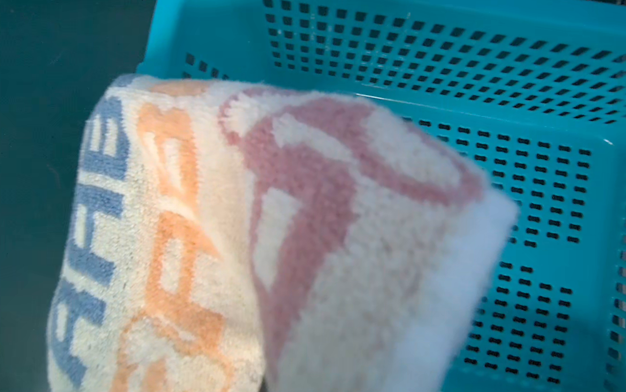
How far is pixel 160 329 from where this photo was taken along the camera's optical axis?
0.129 metres

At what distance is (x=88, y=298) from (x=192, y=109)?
0.301 feet

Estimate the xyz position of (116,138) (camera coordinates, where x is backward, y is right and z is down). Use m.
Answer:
(-0.126, -0.081, -0.023)

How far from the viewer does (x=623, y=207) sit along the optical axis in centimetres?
24.1

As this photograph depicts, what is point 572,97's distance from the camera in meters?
0.206

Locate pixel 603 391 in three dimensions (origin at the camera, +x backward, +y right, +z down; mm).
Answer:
(-251, 197, 122)

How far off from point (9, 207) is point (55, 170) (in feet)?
0.166

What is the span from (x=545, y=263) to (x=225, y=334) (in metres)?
0.242

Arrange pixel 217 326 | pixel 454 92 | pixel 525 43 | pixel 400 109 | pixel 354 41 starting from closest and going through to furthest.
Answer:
pixel 217 326 < pixel 525 43 < pixel 354 41 < pixel 454 92 < pixel 400 109

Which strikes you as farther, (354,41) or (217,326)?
(354,41)

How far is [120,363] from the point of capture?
13.1 cm

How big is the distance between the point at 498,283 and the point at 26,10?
0.439 metres

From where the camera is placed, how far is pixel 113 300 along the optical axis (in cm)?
13.3

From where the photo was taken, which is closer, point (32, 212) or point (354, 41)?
point (354, 41)

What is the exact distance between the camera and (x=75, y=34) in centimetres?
24.8

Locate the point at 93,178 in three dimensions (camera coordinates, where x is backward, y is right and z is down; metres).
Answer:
(-0.135, -0.096, -0.008)

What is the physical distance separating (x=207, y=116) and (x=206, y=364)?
0.086 m

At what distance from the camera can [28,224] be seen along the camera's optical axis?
26.4cm

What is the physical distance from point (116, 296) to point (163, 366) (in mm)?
32

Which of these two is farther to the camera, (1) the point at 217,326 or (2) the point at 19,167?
(2) the point at 19,167

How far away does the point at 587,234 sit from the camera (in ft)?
0.834

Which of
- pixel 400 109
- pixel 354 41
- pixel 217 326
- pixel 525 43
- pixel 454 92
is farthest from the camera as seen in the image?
pixel 400 109

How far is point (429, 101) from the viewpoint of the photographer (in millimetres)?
240
